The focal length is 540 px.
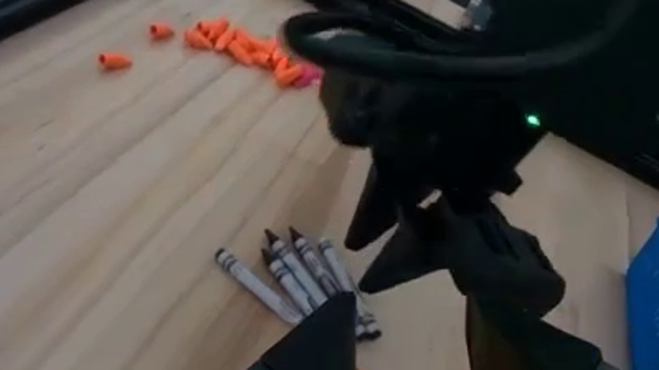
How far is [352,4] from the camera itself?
0.597 m

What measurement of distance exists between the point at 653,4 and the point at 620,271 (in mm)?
367

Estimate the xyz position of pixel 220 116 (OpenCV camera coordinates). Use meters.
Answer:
(-0.085, -0.053, 0.436)

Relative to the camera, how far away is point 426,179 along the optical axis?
10.49 inches

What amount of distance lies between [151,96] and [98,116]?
45mm

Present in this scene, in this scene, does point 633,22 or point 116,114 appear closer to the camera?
point 633,22

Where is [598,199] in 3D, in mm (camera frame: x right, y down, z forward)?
(270, 14, 517)

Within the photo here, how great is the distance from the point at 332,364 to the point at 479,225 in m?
0.164

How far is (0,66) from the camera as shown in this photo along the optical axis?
1.319 ft

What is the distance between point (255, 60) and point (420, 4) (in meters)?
0.274

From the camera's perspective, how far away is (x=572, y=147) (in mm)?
567

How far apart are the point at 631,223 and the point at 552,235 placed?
0.373 feet

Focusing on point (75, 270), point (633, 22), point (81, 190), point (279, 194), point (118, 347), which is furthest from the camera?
point (279, 194)

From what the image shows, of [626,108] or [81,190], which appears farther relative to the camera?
[81,190]

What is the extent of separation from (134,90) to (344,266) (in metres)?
0.212

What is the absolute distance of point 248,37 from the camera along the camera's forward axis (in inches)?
19.88

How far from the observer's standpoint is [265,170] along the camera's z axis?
0.407 metres

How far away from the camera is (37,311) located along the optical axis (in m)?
0.287

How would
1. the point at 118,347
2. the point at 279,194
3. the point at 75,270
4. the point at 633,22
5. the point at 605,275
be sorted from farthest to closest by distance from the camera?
the point at 605,275 → the point at 279,194 → the point at 75,270 → the point at 118,347 → the point at 633,22

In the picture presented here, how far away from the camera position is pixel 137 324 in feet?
0.972

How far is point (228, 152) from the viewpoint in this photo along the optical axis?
16.13 inches

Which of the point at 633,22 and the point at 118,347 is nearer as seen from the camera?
the point at 633,22

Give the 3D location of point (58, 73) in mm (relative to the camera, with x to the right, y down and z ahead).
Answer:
(-198, -81, 416)
